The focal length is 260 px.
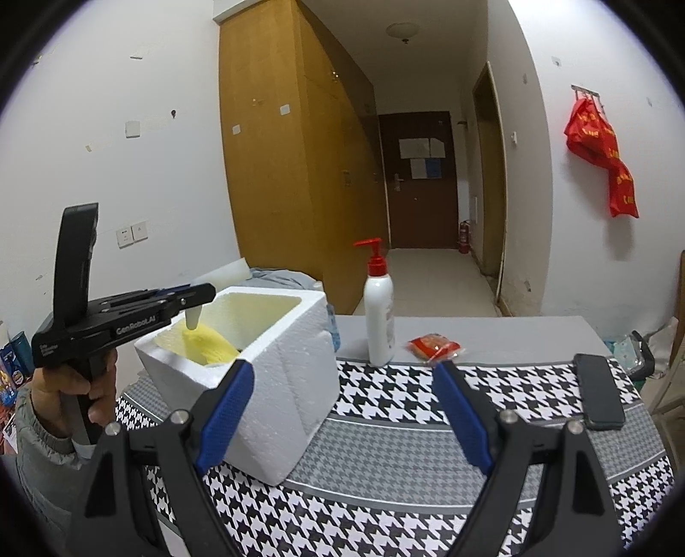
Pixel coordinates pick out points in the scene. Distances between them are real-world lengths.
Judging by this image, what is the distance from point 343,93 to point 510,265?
1989mm

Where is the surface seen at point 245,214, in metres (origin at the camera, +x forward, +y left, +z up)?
(1.567, 0.627, 0.496)

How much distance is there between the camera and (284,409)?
0.768ft

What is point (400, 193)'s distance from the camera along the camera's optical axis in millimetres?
3581

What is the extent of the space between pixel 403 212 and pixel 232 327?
12.124 ft

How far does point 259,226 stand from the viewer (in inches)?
61.90

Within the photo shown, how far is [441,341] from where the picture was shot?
1.342 ft

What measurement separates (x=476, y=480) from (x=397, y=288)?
95.48 inches

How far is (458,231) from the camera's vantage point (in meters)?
3.535

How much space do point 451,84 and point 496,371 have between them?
4055 mm

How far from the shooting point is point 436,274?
282.7cm

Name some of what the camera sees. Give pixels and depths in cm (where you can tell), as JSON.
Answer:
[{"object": "foam box", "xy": [274, 377], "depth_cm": 21.9}, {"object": "phone", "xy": [597, 396]}, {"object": "pump bottle", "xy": [379, 319], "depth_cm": 38.0}]

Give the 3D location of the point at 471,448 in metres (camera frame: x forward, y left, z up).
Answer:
(0.071, -0.045, -0.055)

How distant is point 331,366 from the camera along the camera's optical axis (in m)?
0.329

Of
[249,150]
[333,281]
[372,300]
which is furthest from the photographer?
[333,281]

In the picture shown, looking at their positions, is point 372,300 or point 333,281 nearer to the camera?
point 372,300

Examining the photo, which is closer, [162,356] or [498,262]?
[162,356]

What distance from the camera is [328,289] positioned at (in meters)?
1.696
